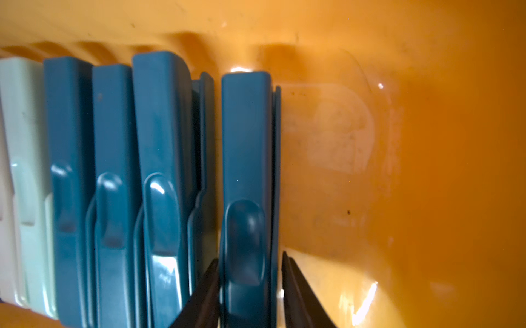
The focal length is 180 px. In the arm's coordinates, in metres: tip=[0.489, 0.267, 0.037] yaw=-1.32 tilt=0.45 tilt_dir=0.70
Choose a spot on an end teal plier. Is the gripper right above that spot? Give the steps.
End teal plier: at (244, 158)
Where the gripper would land: (257, 268)
Error right in the picture ≈ -0.004 m
Error up in the picture ≈ 0.054 m
Picture right, in the arm's axes = (cos(yaw), sin(yaw)) = (cos(-1.32), sin(-1.32)) = (0.248, -0.969)
Picture up, in the arm's axes = (-sin(yaw), cos(yaw)) = (0.969, 0.248)
Move = error right × picture right + error up × picture up = -0.004 × (0.248, -0.969) + 0.054 × (0.969, 0.248) = (0.051, 0.017) m
New position = tip + move = (0.489, 0.267) + (0.051, 0.017) = (0.540, 0.284) m
Distance to move = √(0.051² + 0.017²) = 0.054 m
Lined up (within 0.02 m)? 0.054 ≥ 0.02, so no
